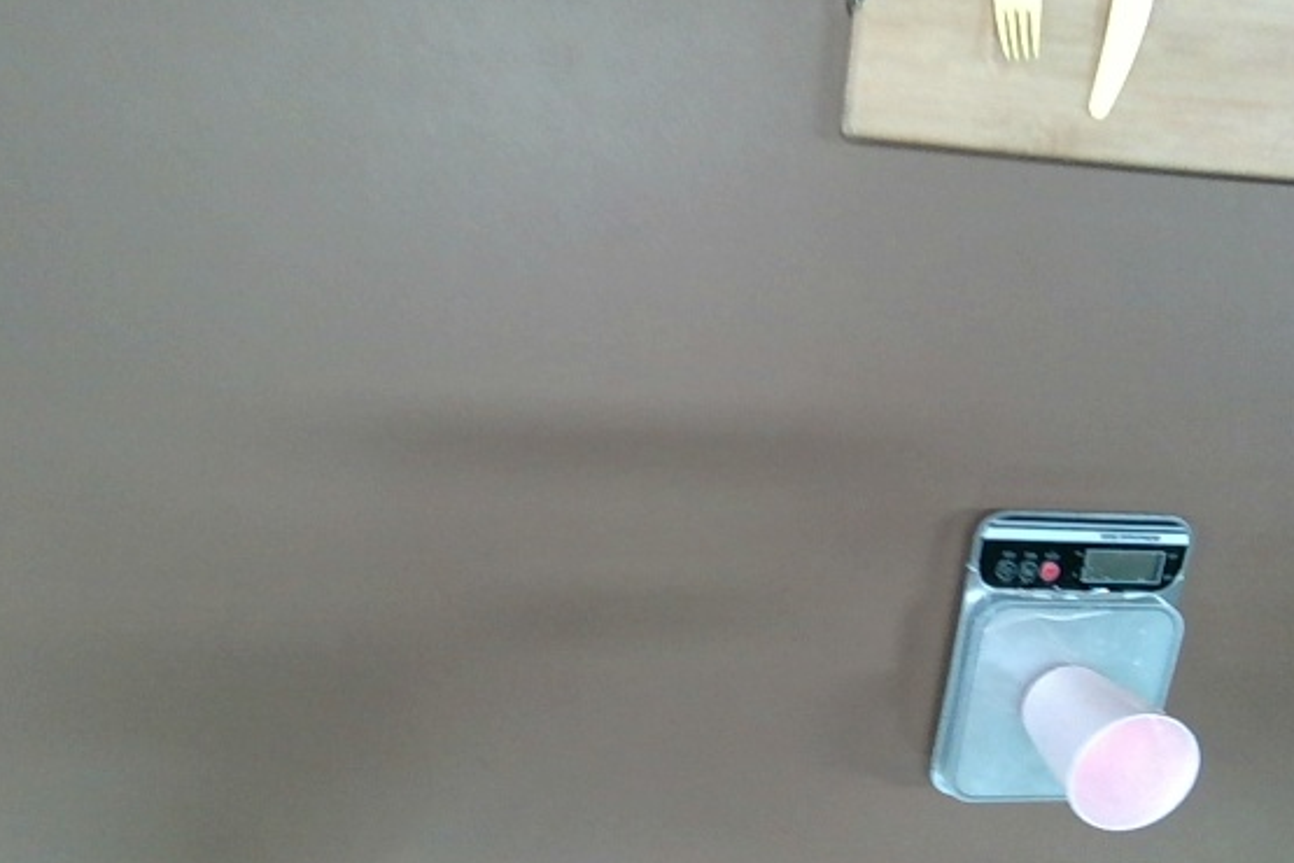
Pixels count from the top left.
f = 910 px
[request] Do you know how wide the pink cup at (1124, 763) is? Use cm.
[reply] Around 7.1 cm
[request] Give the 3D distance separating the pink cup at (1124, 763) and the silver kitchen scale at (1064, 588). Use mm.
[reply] Around 119 mm
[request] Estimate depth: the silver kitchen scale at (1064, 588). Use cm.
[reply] Around 57.1 cm
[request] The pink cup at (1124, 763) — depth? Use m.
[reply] Around 0.499 m
